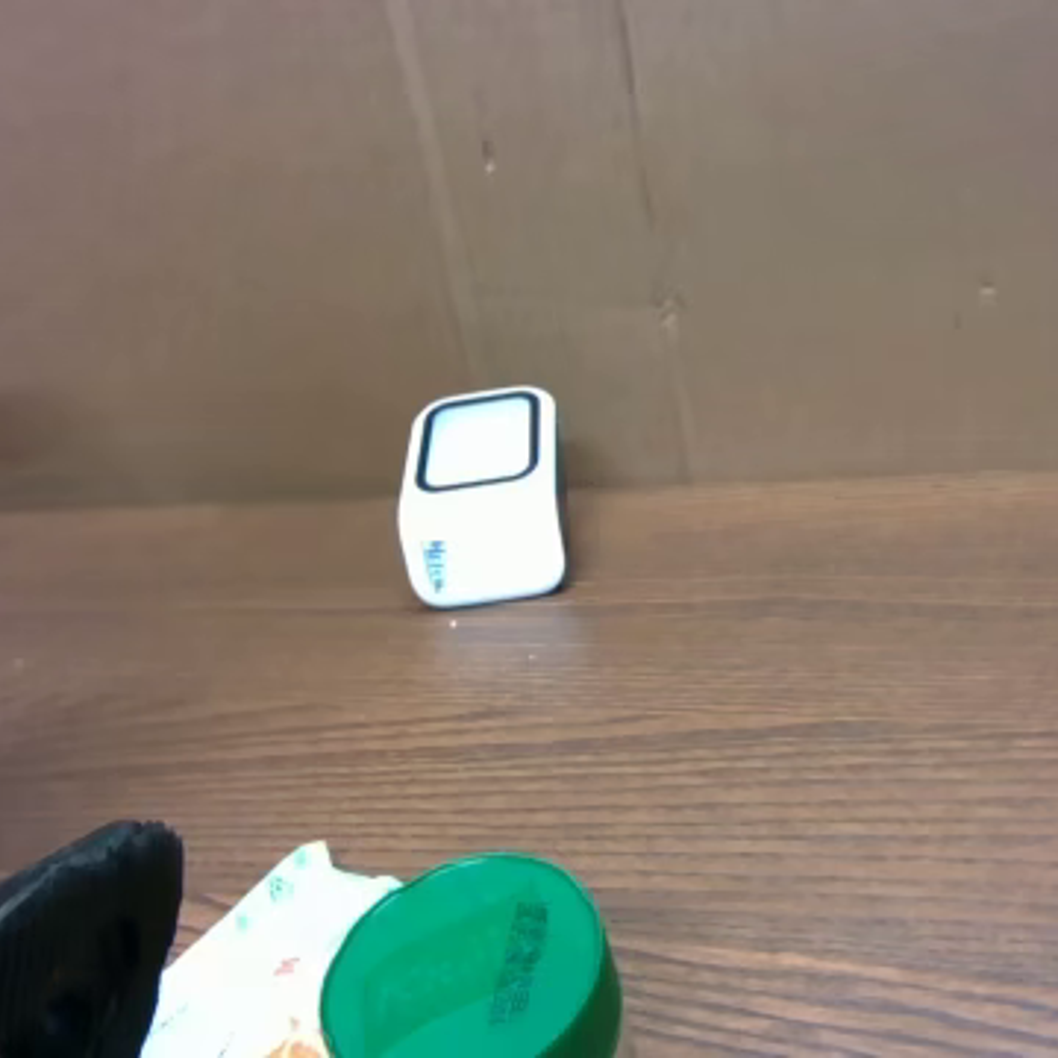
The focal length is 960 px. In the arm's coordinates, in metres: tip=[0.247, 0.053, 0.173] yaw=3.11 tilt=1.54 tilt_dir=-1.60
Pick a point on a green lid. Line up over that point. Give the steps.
Green lid: pixel (474, 965)
Going straight down, the gripper lands: below the image
Error right in the image ~ -0.054 m
Error up in the image ~ 0.078 m
Image right, in the arm's axes = (cos(yaw), sin(yaw)) = (cos(3.11), sin(3.11)) = (-1.000, 0.032)
Image up, in the arm's axes = (-sin(yaw), cos(yaw)) = (-0.032, -1.000)
Move = error right * image right + error up * image up = -0.054 * (-1.000, 0.032) + 0.078 * (-0.032, -1.000) = (0.052, -0.080) m
Goal = tip + move = (0.247, 0.053) + (0.052, -0.080) = (0.299, -0.027) m
Length of the move = sqrt(0.052**2 + (-0.080)**2) = 0.095 m
Lined up before moving (within 0.02 m)? 0.095 >= 0.02, so no
